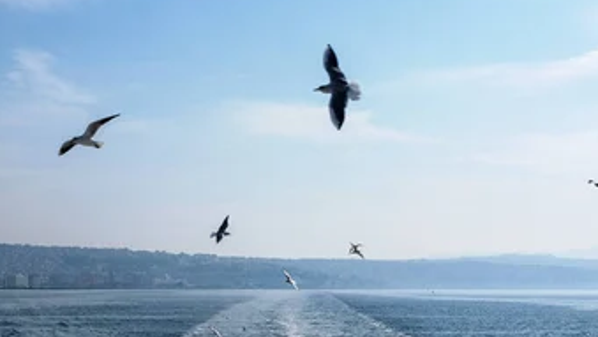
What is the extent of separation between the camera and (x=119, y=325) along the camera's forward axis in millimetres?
78073

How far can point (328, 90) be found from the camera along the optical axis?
1050 centimetres

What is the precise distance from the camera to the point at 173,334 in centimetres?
6360

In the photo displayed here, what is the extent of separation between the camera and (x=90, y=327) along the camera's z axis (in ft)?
248

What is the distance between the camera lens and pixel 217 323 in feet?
255

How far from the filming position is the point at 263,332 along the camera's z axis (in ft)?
214
